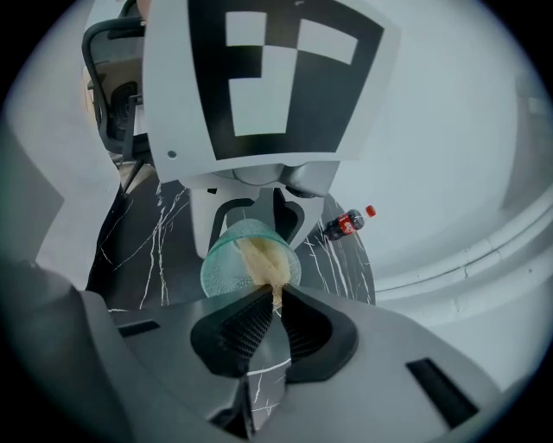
Tell me the distance from the viewpoint to pixel (322,238). In centimeters, please. 39 cm.
Estimate, in the real 3D scene, the distance from pixel (208,192) to pixel (372,240). In centimeters, please. 88 cm.
Depth to pixel (208,192), please. In centimeters, please. 10 cm.
depth from camera for pixel (322,277)
In centimeters, please. 32 cm.
Pixel (322,238) is how far from pixel (364,234)? In centimeters, please. 50 cm.
Distance of pixel (364,234) from the lens? In centimeters, please. 70 cm.
When you look at this photo, can you tell me which of the two, pixel (372,240) or pixel (310,207), is positioned farther away from the camera that took it? Pixel (372,240).
